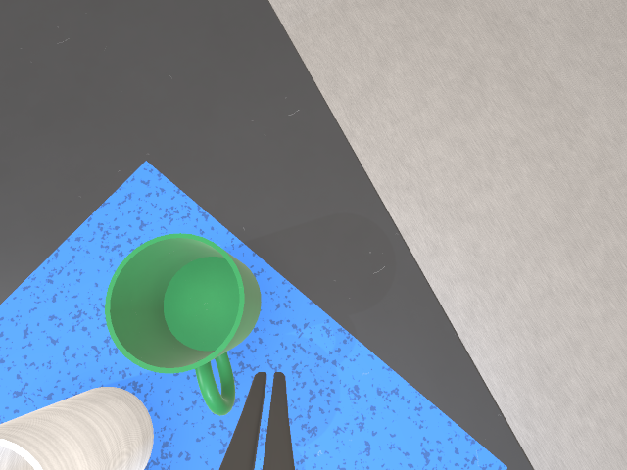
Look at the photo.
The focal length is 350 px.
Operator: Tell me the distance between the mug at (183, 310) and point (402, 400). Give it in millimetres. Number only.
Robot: 194
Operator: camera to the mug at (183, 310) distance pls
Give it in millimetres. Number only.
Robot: 290
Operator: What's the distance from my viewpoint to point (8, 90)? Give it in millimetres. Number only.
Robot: 331
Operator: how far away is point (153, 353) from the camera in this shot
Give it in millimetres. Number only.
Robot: 227
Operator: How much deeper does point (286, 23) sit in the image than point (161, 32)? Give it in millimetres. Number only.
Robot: 776
